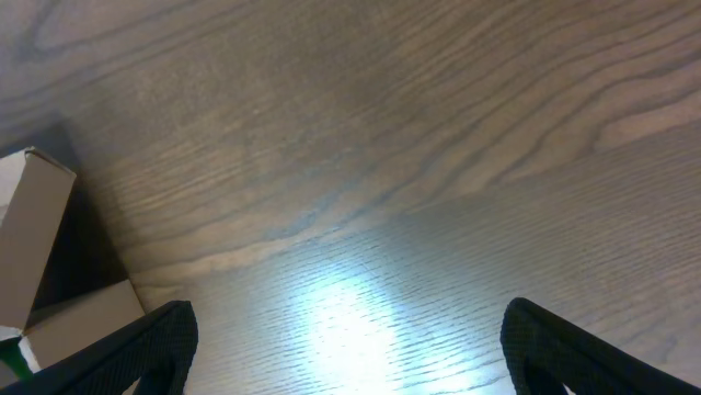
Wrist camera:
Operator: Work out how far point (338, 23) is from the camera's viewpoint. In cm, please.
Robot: 26.9 centimetres
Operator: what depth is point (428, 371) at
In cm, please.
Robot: 30.9 centimetres
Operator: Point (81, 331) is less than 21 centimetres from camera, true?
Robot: no
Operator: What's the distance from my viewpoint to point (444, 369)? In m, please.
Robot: 0.307 metres
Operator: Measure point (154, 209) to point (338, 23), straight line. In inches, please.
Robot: 8.9 inches
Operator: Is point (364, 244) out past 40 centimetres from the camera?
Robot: no
